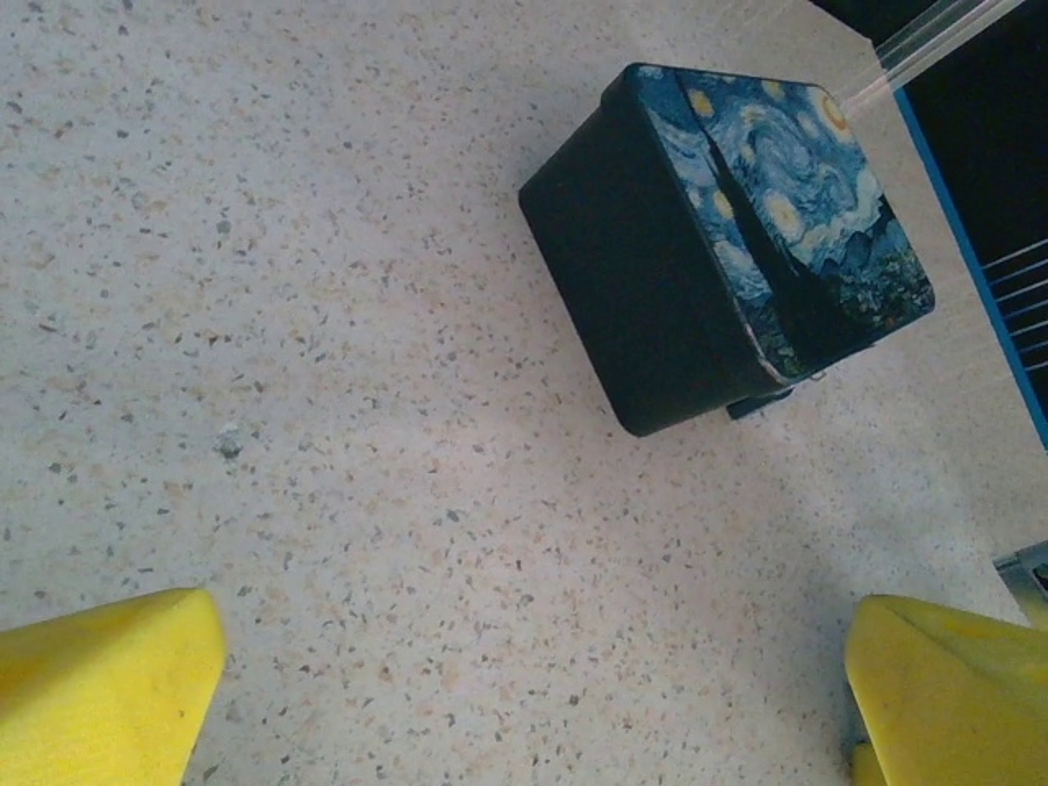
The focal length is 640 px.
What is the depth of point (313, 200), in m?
0.22
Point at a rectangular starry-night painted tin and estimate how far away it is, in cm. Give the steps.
Location: (722, 238)
Endpoints: (637, 66), (790, 385)
Apparent span = √((790 − 637)² + (385 − 66)²) = 354 px
Actual span ≈ 12.6 cm
Depth = focal length × actual span ÷ apparent span = 640 × 12.6 ÷ 354 = 22.8 cm
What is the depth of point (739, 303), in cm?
21.3
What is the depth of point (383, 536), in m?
0.20
